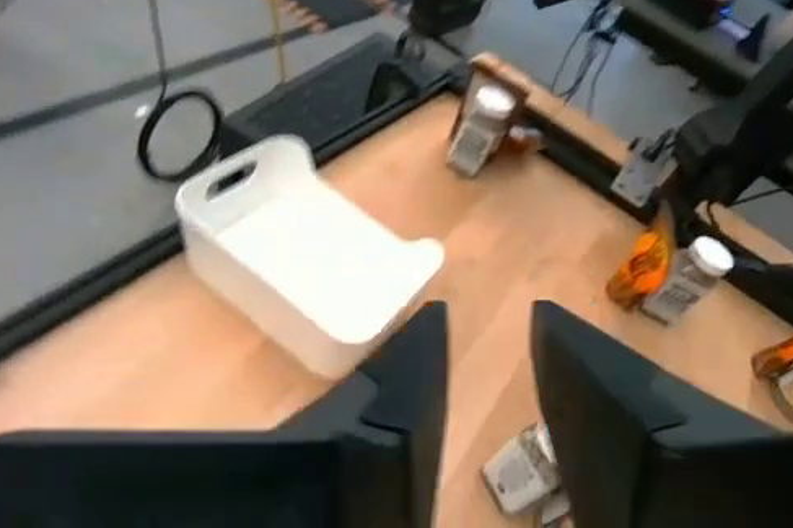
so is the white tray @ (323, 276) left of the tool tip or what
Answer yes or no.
Yes
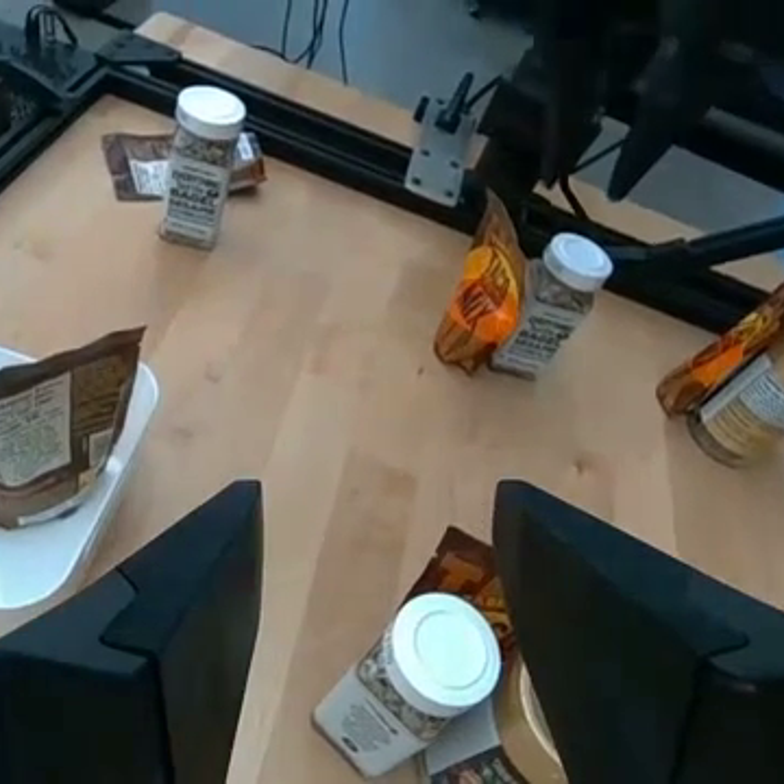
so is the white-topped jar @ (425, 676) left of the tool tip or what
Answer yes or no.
No
